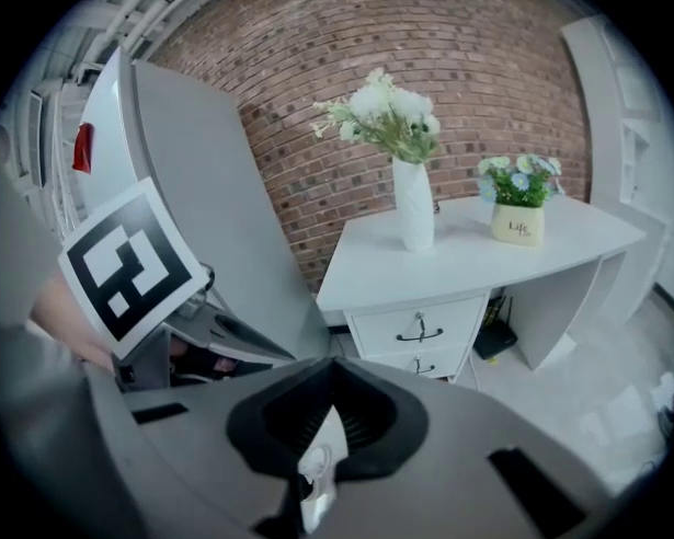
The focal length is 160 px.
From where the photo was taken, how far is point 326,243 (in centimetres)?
86.0

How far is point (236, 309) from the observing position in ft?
1.406

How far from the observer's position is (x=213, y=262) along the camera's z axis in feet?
1.259

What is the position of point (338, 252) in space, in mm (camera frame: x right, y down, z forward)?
(3, -47, 460)

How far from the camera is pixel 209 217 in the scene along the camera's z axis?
1.276ft

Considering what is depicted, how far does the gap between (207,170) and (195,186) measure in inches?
3.34

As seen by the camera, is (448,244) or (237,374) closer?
(237,374)

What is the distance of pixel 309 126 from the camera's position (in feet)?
1.917

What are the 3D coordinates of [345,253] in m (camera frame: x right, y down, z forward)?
(0.023, -0.043, 0.440)

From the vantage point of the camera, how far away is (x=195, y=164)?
340 mm

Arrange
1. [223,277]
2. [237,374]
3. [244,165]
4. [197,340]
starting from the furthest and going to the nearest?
[244,165] > [223,277] > [237,374] > [197,340]

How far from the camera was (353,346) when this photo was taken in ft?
3.281

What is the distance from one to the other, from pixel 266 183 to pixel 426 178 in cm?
73.3

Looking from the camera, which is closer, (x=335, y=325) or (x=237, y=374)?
(x=237, y=374)

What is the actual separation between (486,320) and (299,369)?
1.166 m

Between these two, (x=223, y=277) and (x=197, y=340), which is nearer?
(x=197, y=340)

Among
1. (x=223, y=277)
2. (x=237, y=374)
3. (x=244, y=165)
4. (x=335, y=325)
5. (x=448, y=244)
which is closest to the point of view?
(x=237, y=374)

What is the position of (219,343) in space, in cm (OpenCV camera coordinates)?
(-7.1, 4.5, 8.3)

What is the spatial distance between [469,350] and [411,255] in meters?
0.358

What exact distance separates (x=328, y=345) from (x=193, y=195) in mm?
1045

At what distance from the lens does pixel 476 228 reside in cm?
35.2

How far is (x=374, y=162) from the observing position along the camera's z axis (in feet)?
2.104

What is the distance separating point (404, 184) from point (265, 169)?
702 mm
